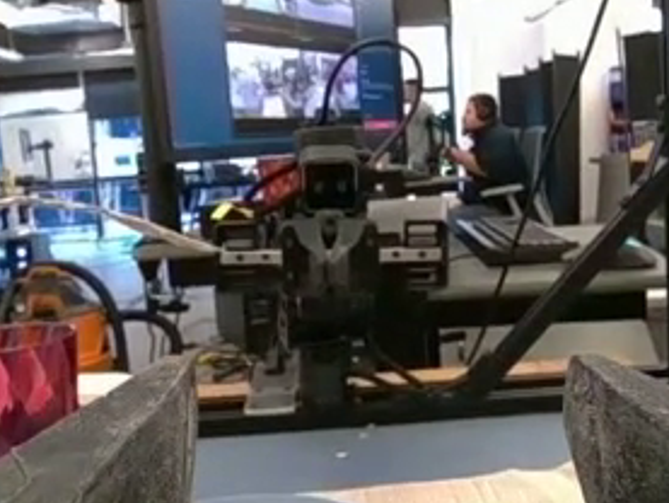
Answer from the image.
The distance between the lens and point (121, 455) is 3.0 inches.
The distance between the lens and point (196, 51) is 42.7 inches.
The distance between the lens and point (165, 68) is 40.4 inches.
